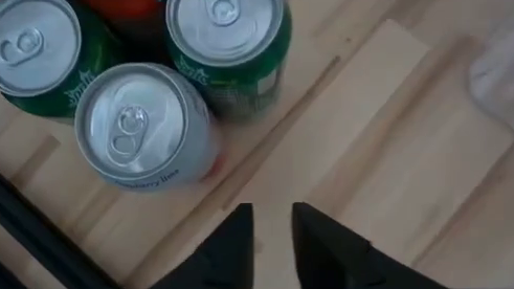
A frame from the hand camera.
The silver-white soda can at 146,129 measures 63 mm across.
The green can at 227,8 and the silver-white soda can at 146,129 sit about 68 mm from each other.
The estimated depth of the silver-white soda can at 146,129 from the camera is 159 mm.
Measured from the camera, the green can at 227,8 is 158 mm away.
